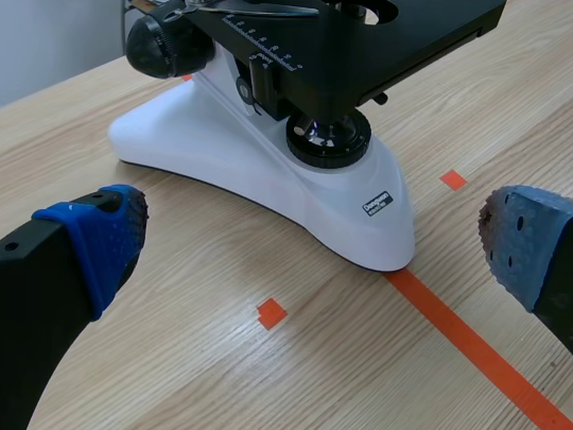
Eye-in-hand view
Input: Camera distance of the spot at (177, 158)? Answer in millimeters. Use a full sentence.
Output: The camera sees the spot at (177, 158) at a depth of 369 mm.
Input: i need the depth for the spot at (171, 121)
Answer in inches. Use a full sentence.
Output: From the lens, the spot at (171, 121) is about 14.5 in away.
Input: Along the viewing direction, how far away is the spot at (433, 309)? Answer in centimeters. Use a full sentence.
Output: Measured from the camera, the spot at (433, 309) is 32.0 cm away.
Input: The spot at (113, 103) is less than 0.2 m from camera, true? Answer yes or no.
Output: No.
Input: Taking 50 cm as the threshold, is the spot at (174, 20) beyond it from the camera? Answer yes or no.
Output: No.
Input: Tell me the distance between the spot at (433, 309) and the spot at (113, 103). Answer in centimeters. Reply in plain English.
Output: Straight-line distance, the spot at (433, 309) to the spot at (113, 103): 39.8 cm.
